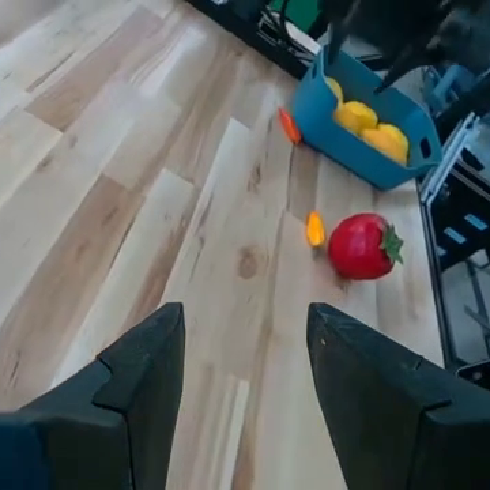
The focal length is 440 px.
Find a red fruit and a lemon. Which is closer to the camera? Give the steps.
Red fruit: at (364, 240), depth ≈ 42.3 cm
Lemon: at (354, 116), depth ≈ 59.4 cm
Compare the depths: 42.3 < 59.4
Closer: red fruit
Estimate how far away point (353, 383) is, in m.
0.080
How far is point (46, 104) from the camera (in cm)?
38.7
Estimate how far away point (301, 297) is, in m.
0.415
